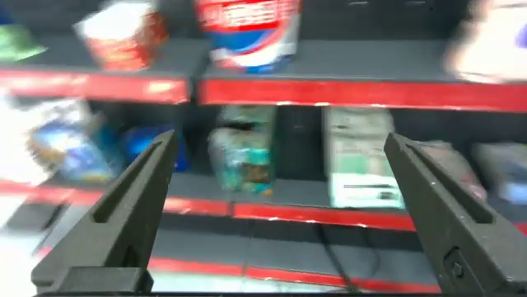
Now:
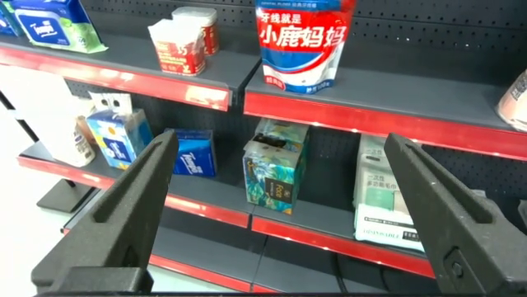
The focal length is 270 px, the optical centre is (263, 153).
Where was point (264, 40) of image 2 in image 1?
[214, 22]
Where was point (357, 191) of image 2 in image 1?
[329, 161]
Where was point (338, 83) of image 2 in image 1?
[298, 57]
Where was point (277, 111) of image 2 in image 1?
[239, 95]
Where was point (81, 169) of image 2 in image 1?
[47, 183]
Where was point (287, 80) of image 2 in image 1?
[245, 61]
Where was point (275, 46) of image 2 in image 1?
[226, 27]
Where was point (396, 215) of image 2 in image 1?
[371, 178]
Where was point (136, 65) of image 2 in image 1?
[81, 66]
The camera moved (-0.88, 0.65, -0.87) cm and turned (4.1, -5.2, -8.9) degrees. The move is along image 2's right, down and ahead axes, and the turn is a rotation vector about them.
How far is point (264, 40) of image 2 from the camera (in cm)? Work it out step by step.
In image 1: (214, 22)
Lens distortion: small
Without the rotation = (214, 22) rotated by (-4.1, 5.2, 8.9) degrees = (258, 42)
Shift in x = 258 - 264 = -6 px, too small to triangulate
Estimated depth: about 43.1 cm
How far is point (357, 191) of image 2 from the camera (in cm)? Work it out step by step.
In image 1: (329, 161)
Lens distortion: small
Without the rotation = (329, 161) rotated by (-4.1, 5.2, 8.9) degrees = (352, 193)
Shift in x = 352 - 357 = -5 px, too small to triangulate
Estimated depth: about 70.9 cm
